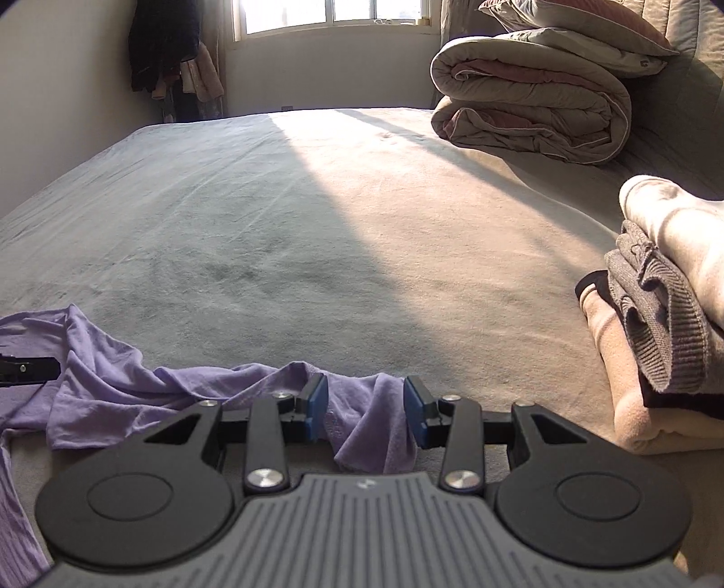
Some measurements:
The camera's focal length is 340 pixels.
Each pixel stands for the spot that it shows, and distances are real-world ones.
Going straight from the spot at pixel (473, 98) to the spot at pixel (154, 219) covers 666 millimeters.
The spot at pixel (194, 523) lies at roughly 39 millimeters from the camera.
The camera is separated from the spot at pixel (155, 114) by 1859 millimeters.
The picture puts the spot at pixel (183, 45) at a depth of 1446 millimeters.
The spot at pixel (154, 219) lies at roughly 423 millimeters from the camera.
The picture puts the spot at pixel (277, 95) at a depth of 1966 millimeters.
